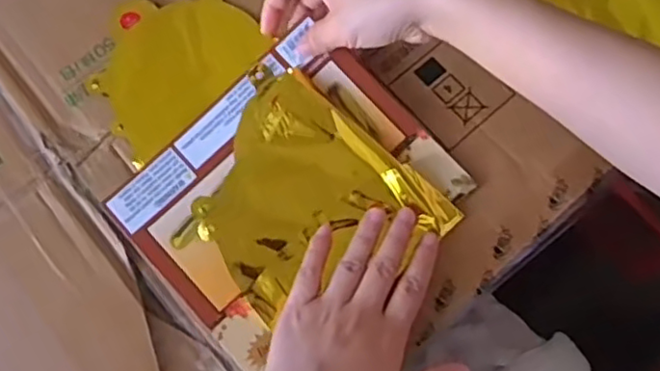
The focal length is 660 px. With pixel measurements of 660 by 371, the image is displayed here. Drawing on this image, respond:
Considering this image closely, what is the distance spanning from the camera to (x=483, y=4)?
14.36 inches

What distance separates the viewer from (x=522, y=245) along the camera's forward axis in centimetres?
43.7

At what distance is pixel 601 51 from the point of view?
0.35 meters

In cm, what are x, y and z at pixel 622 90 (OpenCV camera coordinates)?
(15.5, -5.1, 35.0)

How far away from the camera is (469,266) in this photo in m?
0.43

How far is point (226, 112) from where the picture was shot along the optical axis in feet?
1.47

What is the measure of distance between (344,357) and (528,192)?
0.17 m

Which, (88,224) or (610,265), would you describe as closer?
(88,224)

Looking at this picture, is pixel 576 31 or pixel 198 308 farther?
pixel 198 308

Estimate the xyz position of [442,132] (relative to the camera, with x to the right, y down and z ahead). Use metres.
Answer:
(0.078, -0.037, 0.457)

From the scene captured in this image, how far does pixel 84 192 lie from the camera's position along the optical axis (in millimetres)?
445

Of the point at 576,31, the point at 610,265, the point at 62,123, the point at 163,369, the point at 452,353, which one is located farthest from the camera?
the point at 610,265

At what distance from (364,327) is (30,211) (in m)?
0.24

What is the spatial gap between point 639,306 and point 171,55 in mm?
741

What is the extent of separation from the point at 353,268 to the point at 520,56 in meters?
0.16

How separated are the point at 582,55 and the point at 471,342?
1.071ft

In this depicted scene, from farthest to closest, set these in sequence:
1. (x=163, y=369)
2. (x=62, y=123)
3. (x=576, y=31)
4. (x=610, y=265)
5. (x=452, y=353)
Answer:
1. (x=610, y=265)
2. (x=452, y=353)
3. (x=62, y=123)
4. (x=163, y=369)
5. (x=576, y=31)

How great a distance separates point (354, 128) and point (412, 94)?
0.179 feet

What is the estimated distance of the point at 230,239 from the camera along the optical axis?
1.410ft

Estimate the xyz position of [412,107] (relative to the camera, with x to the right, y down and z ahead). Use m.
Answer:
(0.058, -0.055, 0.463)

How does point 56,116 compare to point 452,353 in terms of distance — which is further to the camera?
point 452,353

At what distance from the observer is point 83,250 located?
434 millimetres

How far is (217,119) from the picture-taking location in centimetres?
44.8
